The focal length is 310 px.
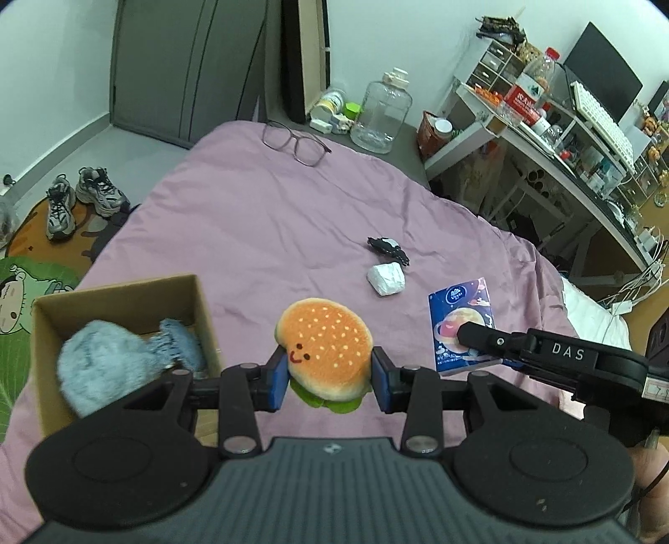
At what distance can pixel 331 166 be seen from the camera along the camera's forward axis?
554 millimetres

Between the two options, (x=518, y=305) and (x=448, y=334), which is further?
(x=518, y=305)

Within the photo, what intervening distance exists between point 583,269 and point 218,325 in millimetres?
1484

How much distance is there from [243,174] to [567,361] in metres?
0.47

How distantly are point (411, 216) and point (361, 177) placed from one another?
4.79 inches

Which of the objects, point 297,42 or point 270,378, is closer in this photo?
point 270,378

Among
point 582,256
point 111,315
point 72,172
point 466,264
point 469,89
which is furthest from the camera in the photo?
point 582,256

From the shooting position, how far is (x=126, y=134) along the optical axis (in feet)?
3.65

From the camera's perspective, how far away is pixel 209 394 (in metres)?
0.09

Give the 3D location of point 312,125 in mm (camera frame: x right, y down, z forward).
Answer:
(-48, -390, 726)

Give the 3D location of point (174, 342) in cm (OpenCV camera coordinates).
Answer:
(-13.5, 5.5, 24.3)

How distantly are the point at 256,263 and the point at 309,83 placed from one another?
601 millimetres

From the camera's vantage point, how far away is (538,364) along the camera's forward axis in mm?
138

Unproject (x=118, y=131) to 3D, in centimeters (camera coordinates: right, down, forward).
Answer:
(-101.4, -70.5, 110.6)

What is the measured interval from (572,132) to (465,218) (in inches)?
26.27

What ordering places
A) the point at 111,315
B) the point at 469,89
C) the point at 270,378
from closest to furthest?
1. the point at 270,378
2. the point at 111,315
3. the point at 469,89

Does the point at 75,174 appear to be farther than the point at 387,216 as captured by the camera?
Yes

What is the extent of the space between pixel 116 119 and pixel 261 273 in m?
1.42

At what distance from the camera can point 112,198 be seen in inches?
31.75

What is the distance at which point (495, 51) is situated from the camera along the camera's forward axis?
0.61 metres

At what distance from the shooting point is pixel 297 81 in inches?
25.25

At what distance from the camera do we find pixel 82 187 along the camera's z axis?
0.77 meters

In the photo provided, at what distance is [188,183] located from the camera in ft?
1.36
